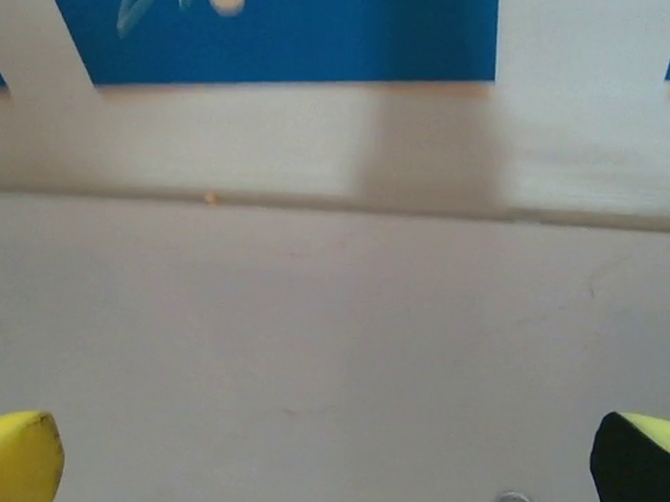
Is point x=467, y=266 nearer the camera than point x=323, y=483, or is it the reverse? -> Point x=323, y=483.
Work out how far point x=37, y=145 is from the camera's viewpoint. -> 65.7 centimetres.
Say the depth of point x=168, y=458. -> 37.7 centimetres.
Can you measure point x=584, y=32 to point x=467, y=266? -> 20.3 centimetres.
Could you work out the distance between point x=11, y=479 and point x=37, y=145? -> 68.0 centimetres.
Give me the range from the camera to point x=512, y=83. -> 44.7 centimetres.
